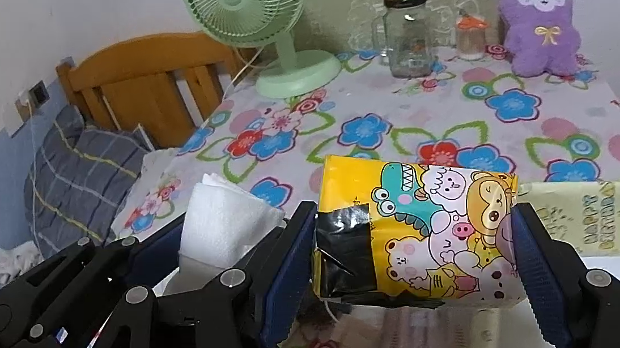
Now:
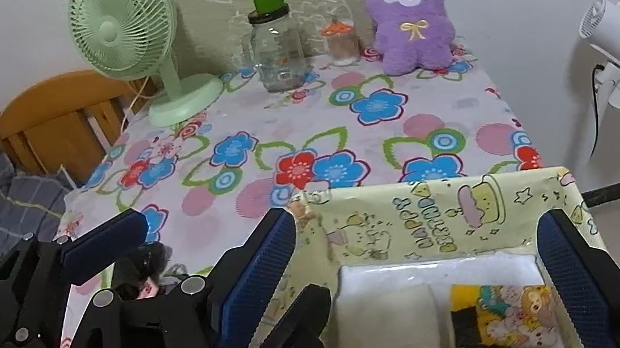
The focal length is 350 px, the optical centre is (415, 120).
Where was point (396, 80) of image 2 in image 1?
[527, 81]
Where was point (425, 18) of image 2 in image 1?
[558, 25]
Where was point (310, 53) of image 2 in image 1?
[433, 43]
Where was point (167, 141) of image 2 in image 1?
[282, 113]
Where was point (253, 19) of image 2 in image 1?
[389, 2]
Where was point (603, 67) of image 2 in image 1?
out of view
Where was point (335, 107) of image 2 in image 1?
[471, 100]
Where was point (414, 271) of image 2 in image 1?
hidden
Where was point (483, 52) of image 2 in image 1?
[595, 64]
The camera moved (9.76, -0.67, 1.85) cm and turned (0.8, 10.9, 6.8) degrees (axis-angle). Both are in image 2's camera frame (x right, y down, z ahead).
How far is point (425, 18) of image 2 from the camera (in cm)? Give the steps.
Same point in image 1: (558, 25)
Lens distortion: too large to triangulate
Depth: about 55.6 cm
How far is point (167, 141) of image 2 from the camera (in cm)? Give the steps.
Same point in image 1: (282, 113)
Lens distortion: too large to triangulate
Depth: about 47.7 cm
